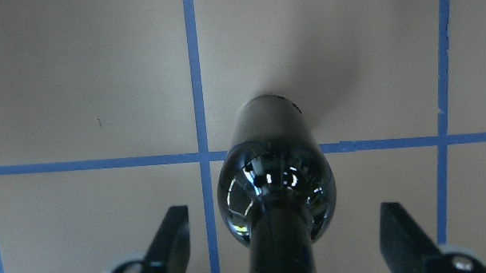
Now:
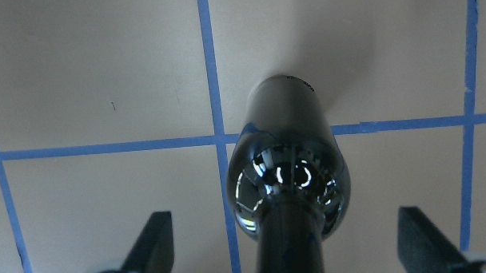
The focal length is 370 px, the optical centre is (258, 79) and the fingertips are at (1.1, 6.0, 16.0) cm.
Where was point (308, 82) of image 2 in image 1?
[293, 102]
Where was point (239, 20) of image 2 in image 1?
[225, 41]
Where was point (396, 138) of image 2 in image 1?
[375, 157]
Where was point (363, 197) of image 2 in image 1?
[345, 214]
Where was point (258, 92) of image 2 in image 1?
[244, 110]
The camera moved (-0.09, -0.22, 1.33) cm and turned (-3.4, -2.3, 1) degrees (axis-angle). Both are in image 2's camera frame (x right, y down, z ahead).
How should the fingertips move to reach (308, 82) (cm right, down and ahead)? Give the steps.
Same point in image 1: (293, 102)
Lens distortion: small
Without the rotation = (293, 102) rotated by (3.4, 2.3, -1) degrees = (308, 79)
Parallax in y = 79 − 82 = -3 px, too small to triangulate
Depth ≈ 35.1 cm
Right of the camera = (x − centre x) × depth ÷ focal length = (308 − 258) × 35.1 ÷ 370 = 4.7 cm
Down from the camera = (y − centre y) × depth ÷ focal length = (82 − 79) × 35.1 ÷ 370 = 0.3 cm
Offset = (right, down, depth) − fingertips = (4.7, 0.3, 35.1) − (1.1, 6.0, 16.0) = (3.6, -5.7, 19.1) cm
Between the fingers? no
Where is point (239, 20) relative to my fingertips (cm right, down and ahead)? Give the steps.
Same point in image 1: (225, 41)
Lens distortion: small
Without the rotation = (225, 41) rotated by (3.4, 2.3, -1) degrees = (239, 19)
Parallax in y = 19 − 20 = -1 px, too small to triangulate
Depth ≈ 34.2 cm
Right of the camera = (x − centre x) × depth ÷ focal length = (239 − 258) × 34.2 ÷ 370 = -1.8 cm
Down from the camera = (y − centre y) × depth ÷ focal length = (20 − 79) × 34.2 ÷ 370 = -5.5 cm
Offset = (right, down, depth) − fingertips = (-1.8, -5.5, 34.2) − (1.1, 6.0, 16.0) = (-2.9, -11.5, 18.2) cm
Between the fingers? no
